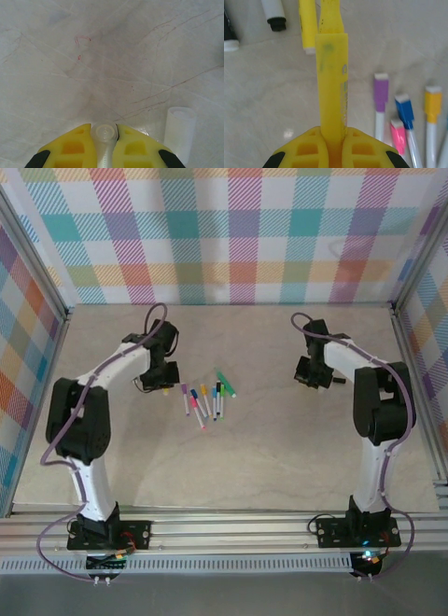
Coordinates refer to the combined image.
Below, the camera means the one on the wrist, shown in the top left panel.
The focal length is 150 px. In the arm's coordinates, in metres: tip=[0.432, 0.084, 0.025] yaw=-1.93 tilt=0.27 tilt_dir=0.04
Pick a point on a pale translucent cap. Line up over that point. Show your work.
Pale translucent cap: pixel (105, 131)
Going straight down, the gripper lands at: (105, 127)
Error right in the image ≈ 0.002 m
Error up in the image ≈ 0.008 m, ignoring height (the point only appears below the landing spot because of the viewpoint)
Image right, in the arm's axes = (cos(yaw), sin(yaw)) = (cos(-1.93), sin(-1.93)) = (-0.352, -0.936)
Image up, in the arm's axes = (-sin(yaw), cos(yaw)) = (0.936, -0.352)
Move = error right × image right + error up × image up = 0.002 × (-0.352, -0.936) + 0.008 × (0.936, -0.352) = (0.007, -0.005) m
Target = tip + move = (0.432, 0.084) + (0.007, -0.005) = (0.439, 0.079) m
Length of the move = √(0.007² + (-0.005)²) = 0.009 m
Already lined up (within 0.02 m)? 0.009 < 0.02, so yes
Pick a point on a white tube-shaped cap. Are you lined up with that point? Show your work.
White tube-shaped cap: pixel (179, 130)
Going straight down, the gripper lands at: (105, 127)
Error right in the image ≈ 0.046 m
Error up in the image ≈ 0.003 m
Image right, in the arm's axes = (cos(yaw), sin(yaw)) = (cos(-1.93), sin(-1.93)) = (-0.352, -0.936)
Image up, in the arm's axes = (-sin(yaw), cos(yaw)) = (0.936, -0.352)
Move = error right × image right + error up × image up = 0.046 × (-0.352, -0.936) + 0.003 × (0.936, -0.352) = (-0.013, -0.044) m
Target = tip + move = (0.432, 0.084) + (-0.013, -0.044) = (0.419, 0.040) m
Length of the move = √((-0.013)² + (-0.044)²) = 0.046 m
Lined up (within 0.02 m)? 0.046 ≥ 0.02, so no
